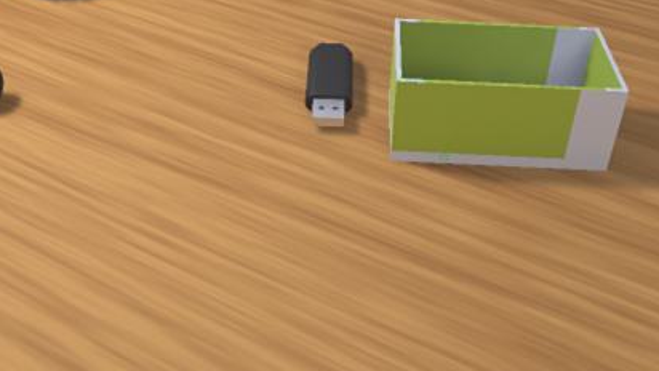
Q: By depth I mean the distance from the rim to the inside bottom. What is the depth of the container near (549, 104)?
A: ~1.3 inches
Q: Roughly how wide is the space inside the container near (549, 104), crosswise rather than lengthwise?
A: ~1.6 inches
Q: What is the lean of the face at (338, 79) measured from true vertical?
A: ~88°
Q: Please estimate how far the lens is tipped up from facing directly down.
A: ~50°
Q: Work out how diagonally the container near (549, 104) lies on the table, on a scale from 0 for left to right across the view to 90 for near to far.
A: ~3°
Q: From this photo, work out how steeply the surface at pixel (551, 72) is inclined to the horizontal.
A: ~90°
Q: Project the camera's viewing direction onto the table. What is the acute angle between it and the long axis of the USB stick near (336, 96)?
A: ~1°
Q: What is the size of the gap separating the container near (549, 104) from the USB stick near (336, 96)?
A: ~0.6 inches
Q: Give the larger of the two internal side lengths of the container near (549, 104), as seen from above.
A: ~2.9 inches
